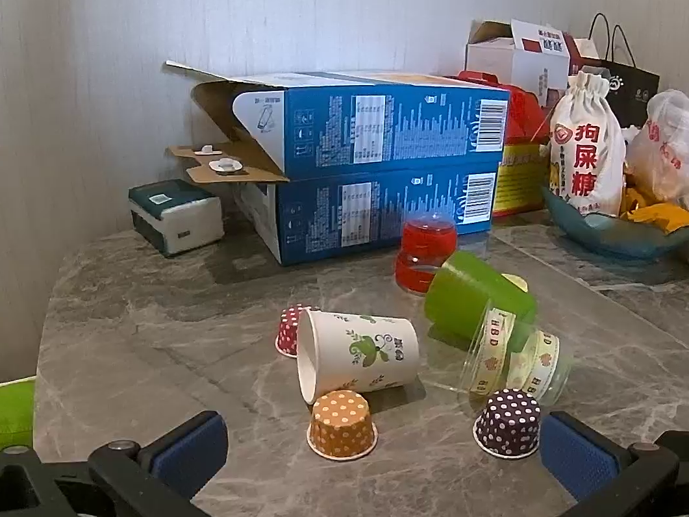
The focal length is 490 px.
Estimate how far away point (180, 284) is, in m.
0.514
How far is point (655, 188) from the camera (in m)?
0.578
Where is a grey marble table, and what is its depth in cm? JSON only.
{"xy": [156, 364], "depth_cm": 39.0}
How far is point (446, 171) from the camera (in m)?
0.596
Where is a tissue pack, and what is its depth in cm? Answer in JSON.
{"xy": [175, 218], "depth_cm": 55.8}
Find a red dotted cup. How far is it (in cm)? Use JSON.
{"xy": [290, 330], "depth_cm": 40.5}
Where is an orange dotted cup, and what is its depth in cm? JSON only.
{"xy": [342, 424], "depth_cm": 30.6}
